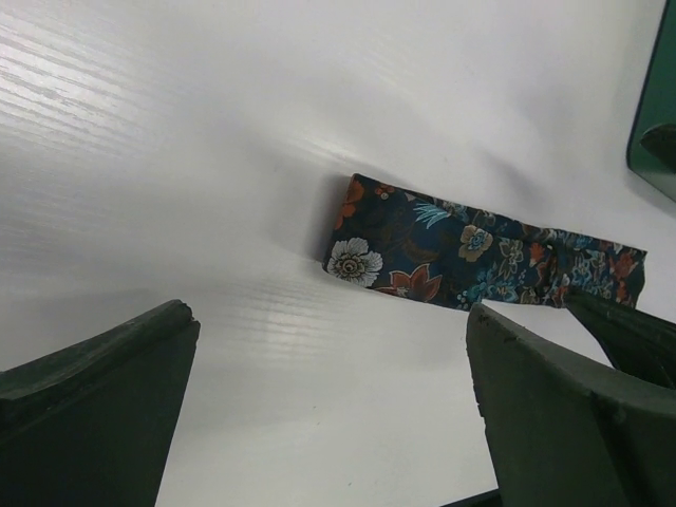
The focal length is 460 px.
Judging from the image, how far is the spot at pixel <75, 413> from the spot at pixel <119, 184>?
Options: 10.3 cm | 19.8 cm | 73.1 cm | 38.1 cm
10.3 cm
Now find how far the spot at pixel <345, 351> is from the spot at pixel <137, 185>.
Options: 27.0 cm | 14.0 cm
14.0 cm
is the camera less than 5.3 cm away from the spot at pixel <75, 413>
Options: No | Yes
No
How much more distant from the viewpoint is the spot at pixel <649, 94> than the spot at pixel <587, 57>?
Options: 4.7 cm | 7.1 cm | 2.0 cm | 3.1 cm
7.1 cm
Give the depth of the spot at pixel <119, 184> relative to the camera.
Options: 30.7 cm | 9.0 cm | 16.6 cm
16.6 cm
In terms of distance from the camera, does the spot at pixel <31, 171> exceed the spot at pixel <345, 351>?
Options: No | Yes
No
From the spot at pixel <587, 57>, how far is the spot at pixel <31, 171>?
Options: 20.5 cm | 71.8 cm | 38.3 cm
38.3 cm
From this vantage point, how far off is the spot at pixel <137, 185>?
Options: 17.0 cm | 10.2 cm
17.0 cm
